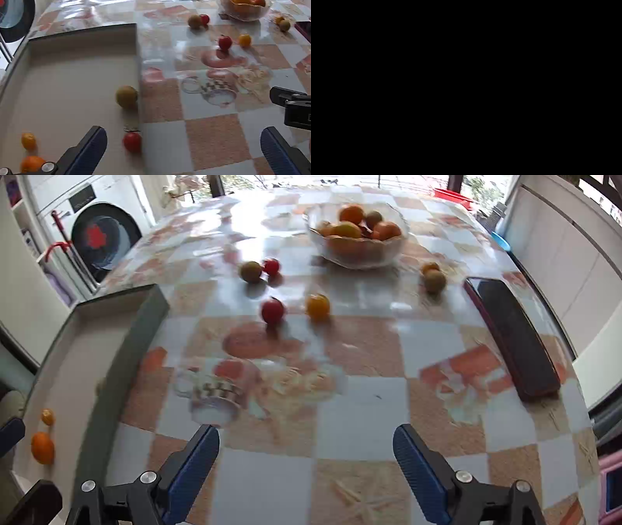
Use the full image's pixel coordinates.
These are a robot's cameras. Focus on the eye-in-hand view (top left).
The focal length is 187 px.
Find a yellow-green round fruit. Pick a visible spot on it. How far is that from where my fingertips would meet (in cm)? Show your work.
Where the fingertips would meet: pixel (183, 122), depth: about 13.1 cm
Yellow-green round fruit: pixel (126, 96), depth: about 20.1 cm
Ahead = object depth - fingertip depth = 20.1 - 13.1 = 7.0 cm
Right of the fingertips: about -6.3 cm
Down from the fingertips: about -1.0 cm
Straight-line distance = sqrt(ahead^2 + right^2 + down^2) = sqrt(7.0^2 + (-6.3)^2 + (-1.0)^2) = 9.5 cm
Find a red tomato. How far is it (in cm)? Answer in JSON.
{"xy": [132, 142], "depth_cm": 17.0}
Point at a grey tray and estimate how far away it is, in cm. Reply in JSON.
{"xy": [66, 85], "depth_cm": 22.8}
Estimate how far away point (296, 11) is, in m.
0.446
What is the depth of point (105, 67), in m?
0.256
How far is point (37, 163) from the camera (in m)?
0.124
